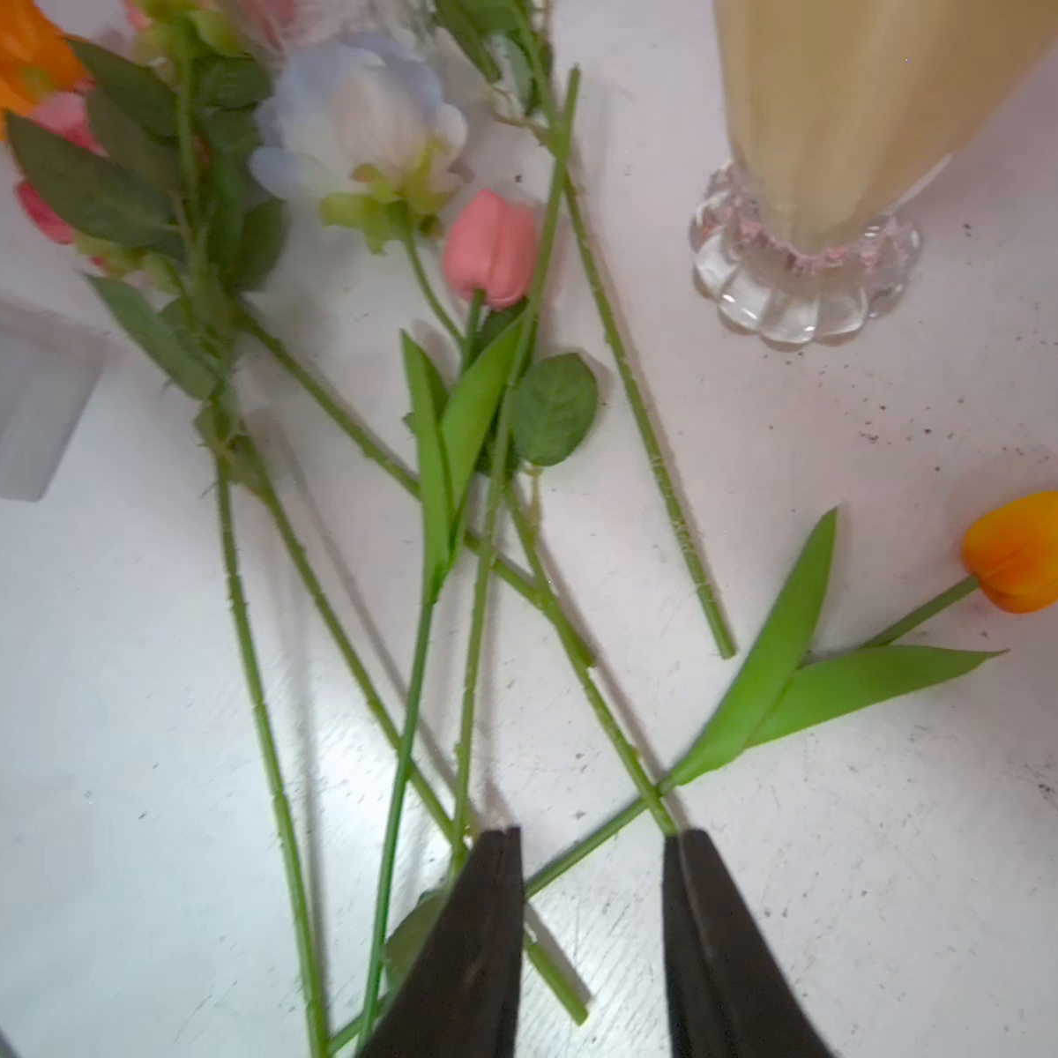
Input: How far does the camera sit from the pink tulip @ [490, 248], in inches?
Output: 9.6in
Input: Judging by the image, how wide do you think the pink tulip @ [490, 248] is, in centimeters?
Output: 3.8cm
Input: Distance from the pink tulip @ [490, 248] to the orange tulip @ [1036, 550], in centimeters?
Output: 23.0cm
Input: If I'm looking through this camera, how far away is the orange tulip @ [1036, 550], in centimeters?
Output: 20.3cm
